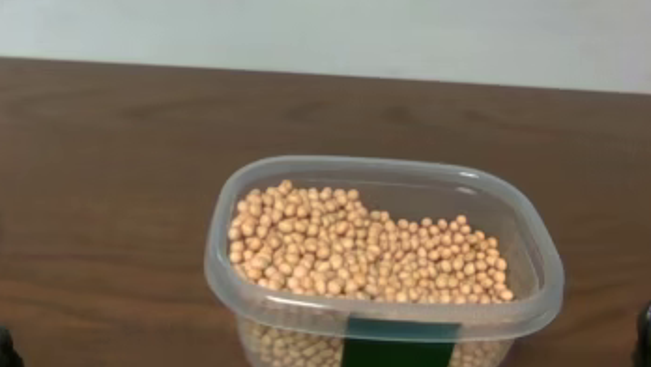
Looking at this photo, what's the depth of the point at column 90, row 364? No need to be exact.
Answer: About 30cm from the camera.
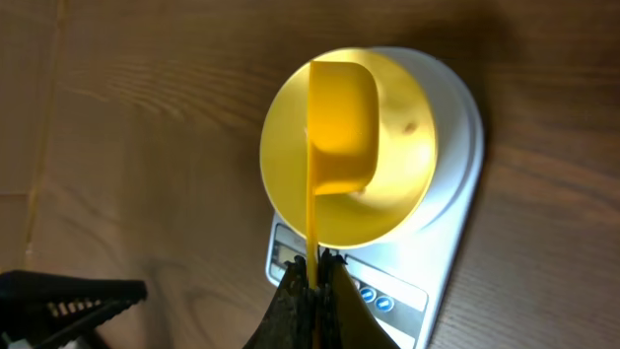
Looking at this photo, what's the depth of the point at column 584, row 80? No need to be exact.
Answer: About 19cm from the camera.
